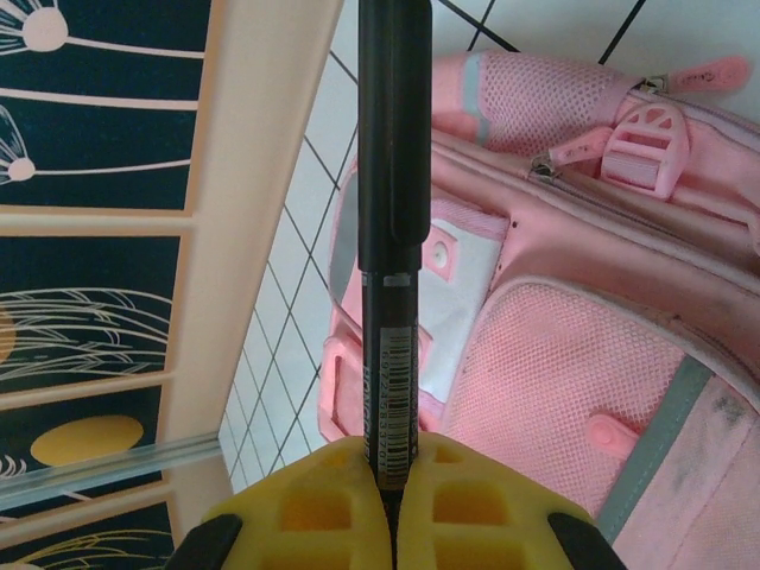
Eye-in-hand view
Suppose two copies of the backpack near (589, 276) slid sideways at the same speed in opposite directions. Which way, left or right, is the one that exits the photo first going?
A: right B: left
A
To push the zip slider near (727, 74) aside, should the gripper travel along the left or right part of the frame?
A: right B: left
A
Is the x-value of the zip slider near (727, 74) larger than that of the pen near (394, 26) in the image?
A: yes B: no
A
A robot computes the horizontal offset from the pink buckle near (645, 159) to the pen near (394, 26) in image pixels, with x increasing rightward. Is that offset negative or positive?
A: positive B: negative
B
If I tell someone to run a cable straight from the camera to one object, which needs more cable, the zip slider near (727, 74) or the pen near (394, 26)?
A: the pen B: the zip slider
B
